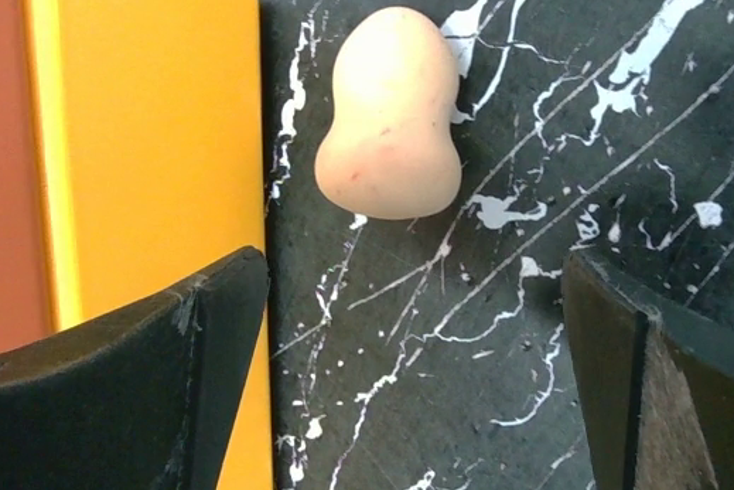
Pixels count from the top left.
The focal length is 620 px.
(1) Please report the distance between the lens and the orange box. Reply in plain English.
Solution: The camera sees the orange box at a depth of 16.0cm.
(2) Do you know how wide the tan sponge is? Reply in plain English.
Solution: To fit around the tan sponge, the fingers should spread 3.0cm.
(3) I'd like the real length of the tan sponge, please. Reply in plain English.
Solution: From one end to the other, the tan sponge is roughly 5.4cm.
